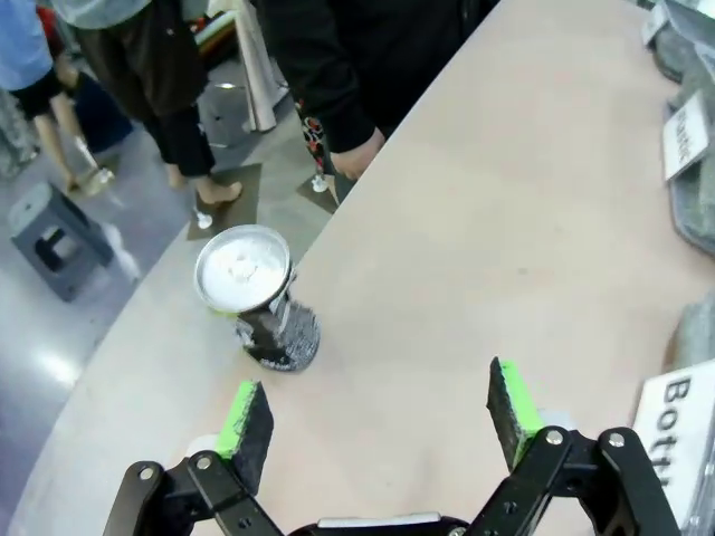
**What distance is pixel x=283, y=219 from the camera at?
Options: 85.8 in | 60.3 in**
60.3 in

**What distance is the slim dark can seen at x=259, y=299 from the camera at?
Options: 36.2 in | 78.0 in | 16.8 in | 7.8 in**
7.8 in

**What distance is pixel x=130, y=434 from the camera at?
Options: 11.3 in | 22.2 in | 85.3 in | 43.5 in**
43.5 in

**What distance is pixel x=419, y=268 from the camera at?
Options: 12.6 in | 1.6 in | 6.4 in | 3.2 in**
12.6 in

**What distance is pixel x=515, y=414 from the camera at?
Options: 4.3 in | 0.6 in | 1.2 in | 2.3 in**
4.3 in

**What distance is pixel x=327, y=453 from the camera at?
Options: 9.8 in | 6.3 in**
9.8 in

